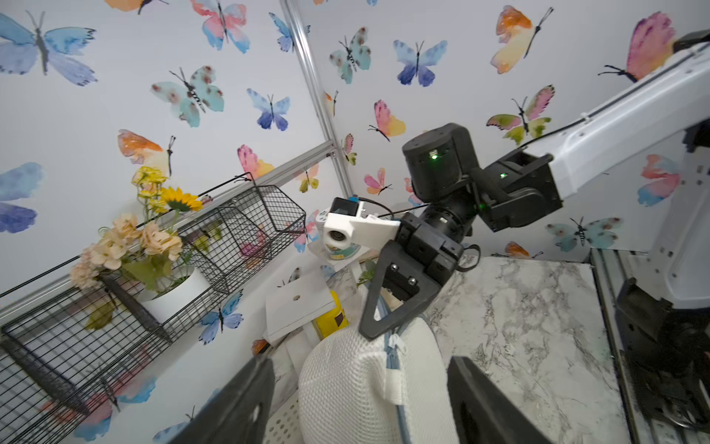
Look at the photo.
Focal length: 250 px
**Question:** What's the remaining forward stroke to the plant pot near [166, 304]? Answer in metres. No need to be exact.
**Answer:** 0.23 metres

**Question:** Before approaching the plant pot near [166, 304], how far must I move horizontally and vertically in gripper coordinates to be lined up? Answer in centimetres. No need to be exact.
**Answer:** left by 30 centimetres and down by 19 centimetres

